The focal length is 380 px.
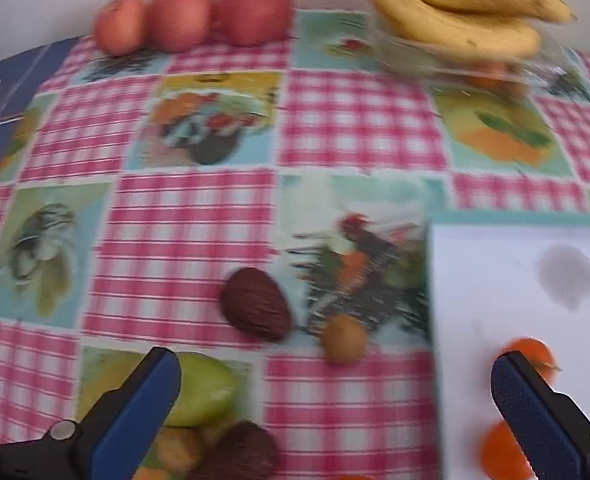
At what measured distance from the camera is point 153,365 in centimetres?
9.5

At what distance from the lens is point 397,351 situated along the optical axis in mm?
195

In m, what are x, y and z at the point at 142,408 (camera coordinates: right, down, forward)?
(-0.041, 0.044, 0.085)

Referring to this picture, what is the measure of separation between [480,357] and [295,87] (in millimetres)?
247

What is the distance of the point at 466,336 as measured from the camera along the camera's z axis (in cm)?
19.2

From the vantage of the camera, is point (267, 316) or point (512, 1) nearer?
point (267, 316)

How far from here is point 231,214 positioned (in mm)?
241

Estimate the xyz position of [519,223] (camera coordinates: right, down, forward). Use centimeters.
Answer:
(14.2, -1.1, 20.7)

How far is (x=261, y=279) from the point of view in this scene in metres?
0.193

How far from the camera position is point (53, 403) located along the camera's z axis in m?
0.184

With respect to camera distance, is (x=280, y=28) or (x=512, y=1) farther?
(x=280, y=28)

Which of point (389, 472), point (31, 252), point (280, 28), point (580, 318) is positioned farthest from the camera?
point (280, 28)

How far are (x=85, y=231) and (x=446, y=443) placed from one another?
26.0cm

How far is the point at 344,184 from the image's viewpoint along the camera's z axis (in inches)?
9.65

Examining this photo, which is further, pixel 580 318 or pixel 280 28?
pixel 280 28

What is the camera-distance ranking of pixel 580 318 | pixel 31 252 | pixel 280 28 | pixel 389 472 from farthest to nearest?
1. pixel 280 28
2. pixel 31 252
3. pixel 580 318
4. pixel 389 472

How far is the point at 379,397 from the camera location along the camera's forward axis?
183 mm

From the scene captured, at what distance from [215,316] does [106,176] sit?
0.480ft

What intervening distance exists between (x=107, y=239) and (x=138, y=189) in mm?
43

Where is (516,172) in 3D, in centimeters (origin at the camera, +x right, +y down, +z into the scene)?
(16.5, -5.1, 24.2)

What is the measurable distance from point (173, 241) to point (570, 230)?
271 mm

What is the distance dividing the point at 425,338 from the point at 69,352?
21.9 cm

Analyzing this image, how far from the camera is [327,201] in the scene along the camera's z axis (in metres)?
0.241
